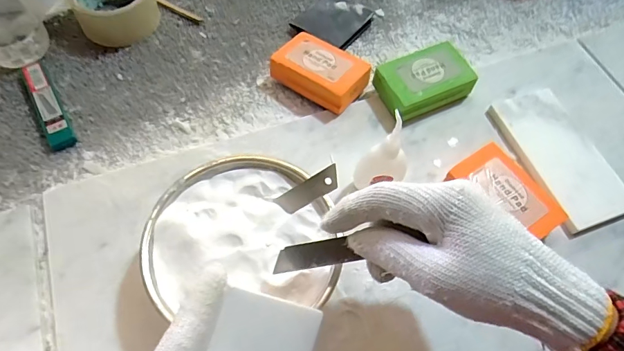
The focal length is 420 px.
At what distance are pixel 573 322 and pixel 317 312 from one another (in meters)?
0.150

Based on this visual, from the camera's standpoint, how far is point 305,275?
31.9cm

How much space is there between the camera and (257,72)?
47.8 centimetres

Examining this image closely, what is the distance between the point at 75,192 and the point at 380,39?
0.377 metres

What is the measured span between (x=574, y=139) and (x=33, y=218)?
0.529 m

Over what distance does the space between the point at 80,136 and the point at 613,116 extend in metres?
0.567

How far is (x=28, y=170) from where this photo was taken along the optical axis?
1.322 ft

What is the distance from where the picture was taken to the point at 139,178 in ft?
1.292

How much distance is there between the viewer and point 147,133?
42.9cm

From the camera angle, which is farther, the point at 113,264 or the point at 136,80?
the point at 136,80

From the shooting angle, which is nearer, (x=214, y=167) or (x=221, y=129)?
(x=214, y=167)

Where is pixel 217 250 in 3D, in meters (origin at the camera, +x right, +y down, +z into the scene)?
(-0.070, 0.056, 0.309)

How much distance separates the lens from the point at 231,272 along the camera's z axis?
0.308 m

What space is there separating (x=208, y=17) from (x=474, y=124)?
0.340 m

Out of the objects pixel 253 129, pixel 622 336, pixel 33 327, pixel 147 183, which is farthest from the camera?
pixel 253 129

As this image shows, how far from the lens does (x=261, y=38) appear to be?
50.4 centimetres

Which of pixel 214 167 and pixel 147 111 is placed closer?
pixel 214 167

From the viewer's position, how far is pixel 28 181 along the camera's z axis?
39.8 cm

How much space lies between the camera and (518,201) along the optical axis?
36.6 cm

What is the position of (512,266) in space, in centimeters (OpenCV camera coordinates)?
(10.5, 4.7, 21.8)

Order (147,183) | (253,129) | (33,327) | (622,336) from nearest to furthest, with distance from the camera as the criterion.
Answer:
(622,336), (33,327), (147,183), (253,129)

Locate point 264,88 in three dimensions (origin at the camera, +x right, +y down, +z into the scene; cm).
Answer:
(-5.3, -9.6, 46.5)

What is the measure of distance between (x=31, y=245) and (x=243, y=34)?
1.029 ft
